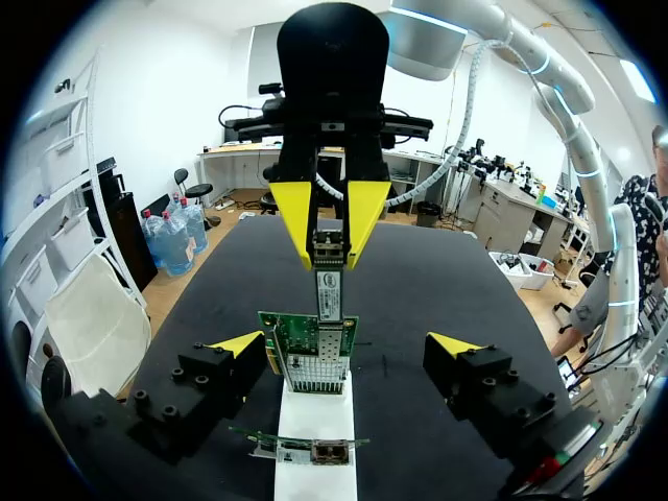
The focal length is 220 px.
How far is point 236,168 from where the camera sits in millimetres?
2787

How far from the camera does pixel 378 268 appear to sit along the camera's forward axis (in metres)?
0.427

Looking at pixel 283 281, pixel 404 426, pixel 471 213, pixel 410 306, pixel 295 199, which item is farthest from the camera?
pixel 471 213

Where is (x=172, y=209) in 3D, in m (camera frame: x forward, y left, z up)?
(1.416, 1.452, 0.390)

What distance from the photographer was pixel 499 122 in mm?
2010

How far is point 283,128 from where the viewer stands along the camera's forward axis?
0.439 feet

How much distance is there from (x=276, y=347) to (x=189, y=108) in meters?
2.789

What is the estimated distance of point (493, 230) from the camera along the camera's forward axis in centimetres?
160.6

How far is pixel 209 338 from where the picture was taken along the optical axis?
0.254 meters

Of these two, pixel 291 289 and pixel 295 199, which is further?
pixel 291 289

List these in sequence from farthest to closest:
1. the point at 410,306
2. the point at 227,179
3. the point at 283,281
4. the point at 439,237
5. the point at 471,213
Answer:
1. the point at 227,179
2. the point at 471,213
3. the point at 439,237
4. the point at 283,281
5. the point at 410,306

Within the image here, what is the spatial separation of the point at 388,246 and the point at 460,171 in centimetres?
208.5

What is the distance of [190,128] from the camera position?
5.674 ft

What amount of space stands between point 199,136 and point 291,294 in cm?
274.8

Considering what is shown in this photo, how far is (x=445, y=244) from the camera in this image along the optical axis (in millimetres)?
535

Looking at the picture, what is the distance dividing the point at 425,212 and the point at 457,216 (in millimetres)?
445

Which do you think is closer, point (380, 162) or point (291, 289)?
point (380, 162)

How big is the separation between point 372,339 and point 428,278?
19.3cm

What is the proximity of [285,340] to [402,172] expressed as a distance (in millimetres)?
2723

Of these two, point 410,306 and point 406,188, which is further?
point 406,188

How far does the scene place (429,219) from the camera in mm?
2166

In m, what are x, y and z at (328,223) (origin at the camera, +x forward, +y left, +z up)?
(0.564, 0.041, 0.081)

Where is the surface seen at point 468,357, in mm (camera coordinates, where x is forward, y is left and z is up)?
(69, -48, -40)
